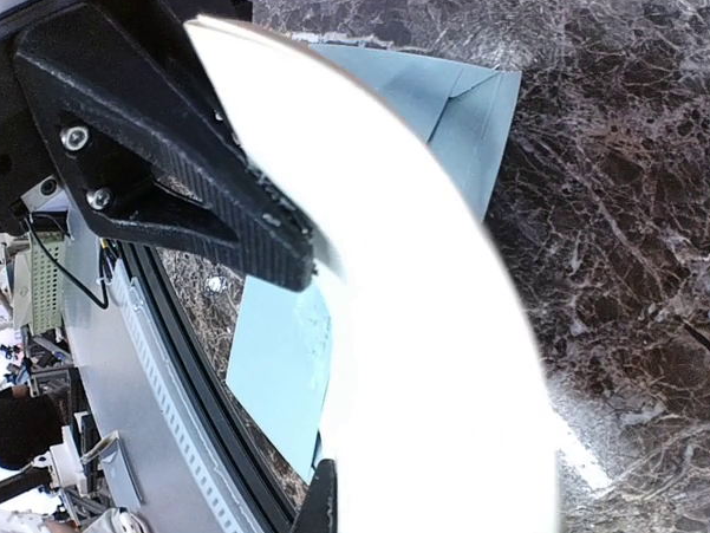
* **range to the point at (473, 110) (inches):** 5
* **range to the point at (522, 97) (inches):** 5
* **range to the point at (301, 436) (inches):** 8
* **range to the point at (624, 190) (inches):** 4
